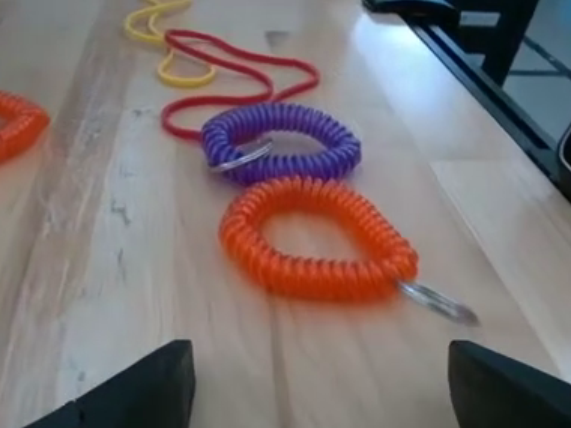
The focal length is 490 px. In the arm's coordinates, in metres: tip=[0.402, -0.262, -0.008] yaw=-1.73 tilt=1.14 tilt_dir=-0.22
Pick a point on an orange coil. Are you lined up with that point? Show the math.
Orange coil: at (296, 277)
Going straight down, the gripper lands at: (312, 374)
Error right in the image ≈ -0.004 m
Error up in the image ≈ 0.025 m
Image right, in the arm's axes = (cos(yaw), sin(yaw)) = (cos(-1.73), sin(-1.73)) = (-0.159, -0.987)
Image up, in the arm's axes = (-sin(yaw), cos(yaw)) = (0.987, -0.159)
Move = error right × image right + error up × image up = -0.004 × (-0.159, -0.987) + 0.025 × (0.987, -0.159) = (0.025, 0.000) m
Goal = tip + move = (0.402, -0.262) + (0.025, 0.000) = (0.427, -0.262) m
Length of the move = √(0.025² + 0.000²) = 0.025 m
Lined up (within 0.02 m)? 0.025 ≥ 0.02, so no
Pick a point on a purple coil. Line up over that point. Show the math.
Purple coil: at (247, 122)
Going straight down, the gripper lands at: (312, 374)
Error right in the image ≈ -0.020 m
Error up in the image ≈ 0.099 m
Image right, in the arm's axes = (cos(yaw), sin(yaw)) = (cos(-1.73), sin(-1.73)) = (-0.159, -0.987)
Image up, in the arm's axes = (-sin(yaw), cos(yaw)) = (0.987, -0.159)
Move = error right × image right + error up × image up = -0.020 × (-0.159, -0.987) + 0.099 × (0.987, -0.159) = (0.101, 0.004) m
Goal = tip + move = (0.402, -0.262) + (0.101, 0.004) = (0.503, -0.258) m
Length of the move = √(0.101² + 0.004²) = 0.101 m
Lined up to begin with (within 0.02 m)? 0.101 ≥ 0.02, so no
